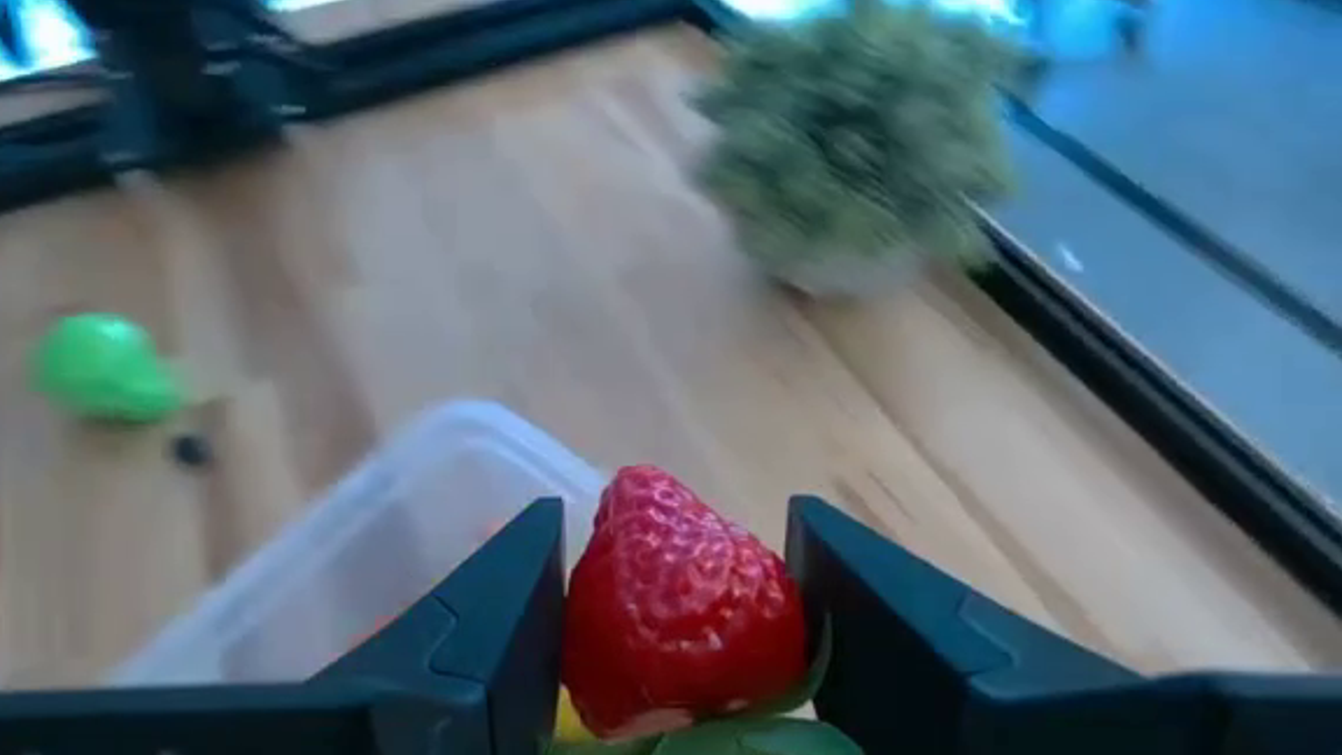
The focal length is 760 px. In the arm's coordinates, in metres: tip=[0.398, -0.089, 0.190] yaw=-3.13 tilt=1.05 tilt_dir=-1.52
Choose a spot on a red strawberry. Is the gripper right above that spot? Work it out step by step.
Red strawberry: pixel (683, 600)
Spot straight below the gripper: (684, 533)
Offset right in the image ≈ -0.001 m
Offset up in the image ≈ -0.016 m
Image right, in the arm's axes = (cos(yaw), sin(yaw)) = (cos(-3.13), sin(-3.13)) = (-1.000, -0.012)
Image up, in the arm's axes = (-sin(yaw), cos(yaw)) = (0.012, -1.000)
Move = offset right × image right + offset up × image up = -0.001 × (-1.000, -0.012) + (-0.016) × (0.012, -1.000) = (0.001, 0.016) m
Goal = tip + move = (0.398, -0.089) + (0.001, 0.016) = (0.399, -0.073) m
Length of the move = √(0.001² + 0.016²) = 0.016 m
Lined up (within 0.02 m)? 0.016 < 0.02, so yes
